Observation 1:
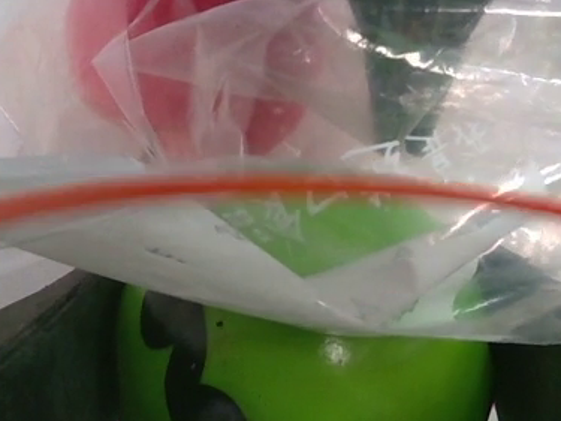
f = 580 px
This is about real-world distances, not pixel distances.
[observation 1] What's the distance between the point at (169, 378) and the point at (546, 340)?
64 mm

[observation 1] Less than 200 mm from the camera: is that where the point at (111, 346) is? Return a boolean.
true

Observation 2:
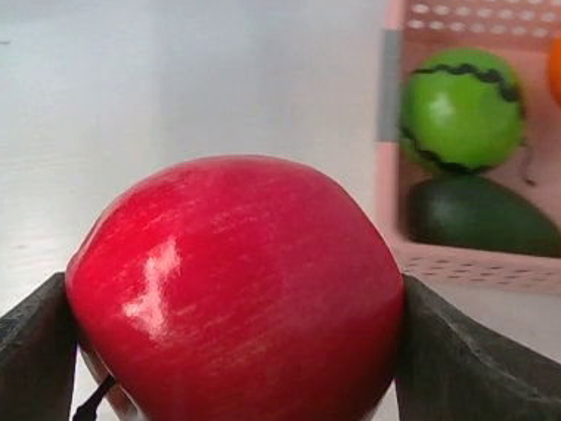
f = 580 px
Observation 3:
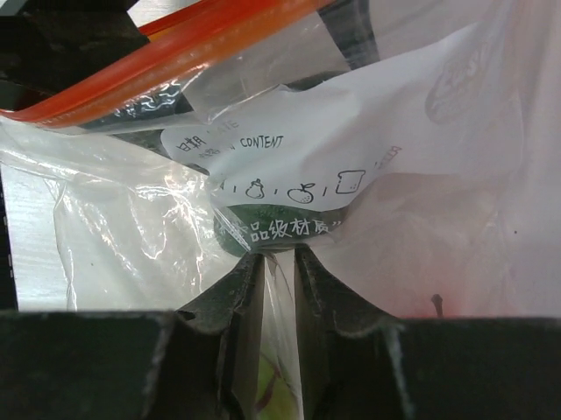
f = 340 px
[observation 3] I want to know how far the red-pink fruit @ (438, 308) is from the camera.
189 mm

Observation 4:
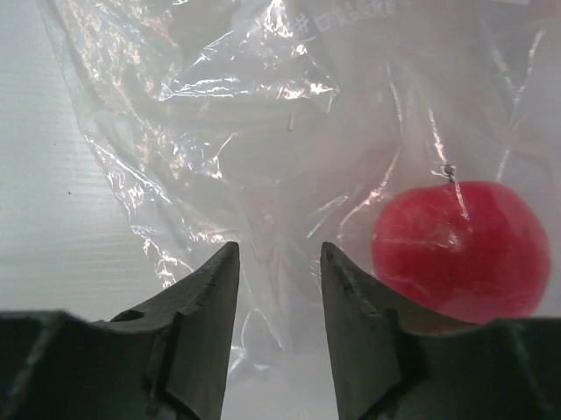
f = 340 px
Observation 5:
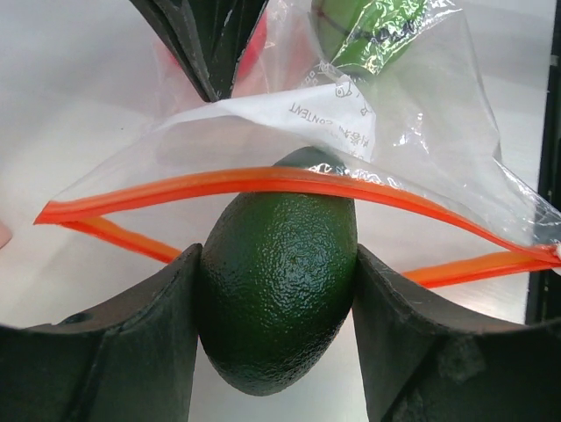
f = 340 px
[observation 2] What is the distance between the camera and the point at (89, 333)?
113 mm

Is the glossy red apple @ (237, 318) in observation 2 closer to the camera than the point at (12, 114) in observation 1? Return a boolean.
true

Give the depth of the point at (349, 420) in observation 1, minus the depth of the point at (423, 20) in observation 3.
-68 mm

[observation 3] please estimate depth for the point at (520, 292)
183 mm

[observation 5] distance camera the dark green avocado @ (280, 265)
106 mm

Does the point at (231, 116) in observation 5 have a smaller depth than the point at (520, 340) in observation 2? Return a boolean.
true

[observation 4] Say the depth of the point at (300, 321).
217 mm

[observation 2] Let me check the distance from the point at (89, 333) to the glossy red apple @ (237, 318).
32 mm

